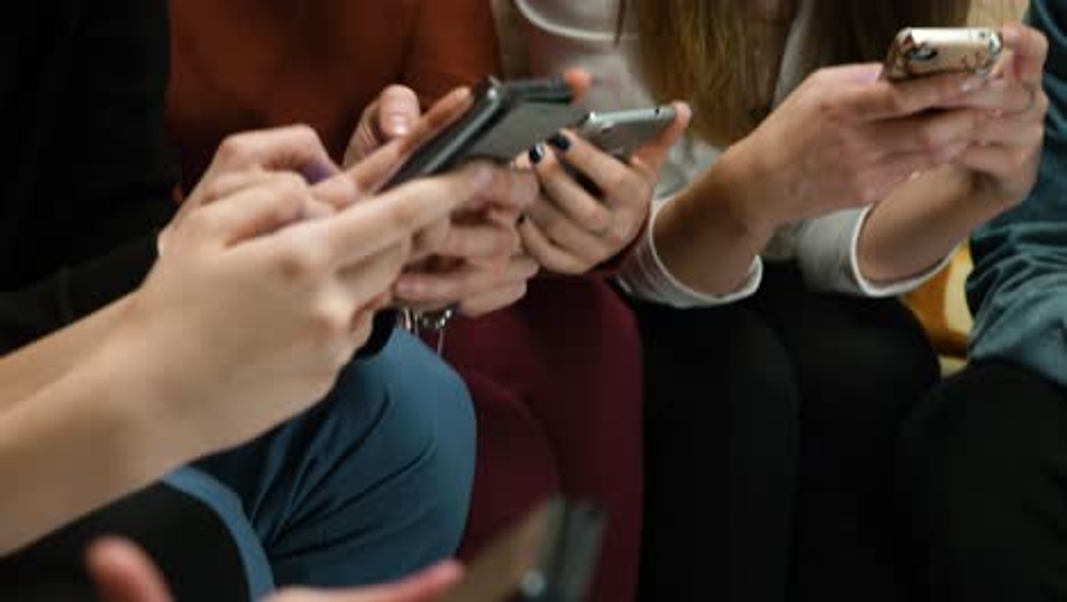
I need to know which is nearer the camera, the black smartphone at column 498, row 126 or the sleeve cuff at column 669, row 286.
The black smartphone

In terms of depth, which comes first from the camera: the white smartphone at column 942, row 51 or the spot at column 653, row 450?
The white smartphone at column 942, row 51

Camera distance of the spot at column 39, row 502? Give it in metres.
1.03 metres

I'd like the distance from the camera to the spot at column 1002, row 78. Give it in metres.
1.36 metres

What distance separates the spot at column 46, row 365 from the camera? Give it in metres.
1.09 metres

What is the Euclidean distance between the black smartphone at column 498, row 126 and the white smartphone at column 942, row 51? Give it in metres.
0.34 metres

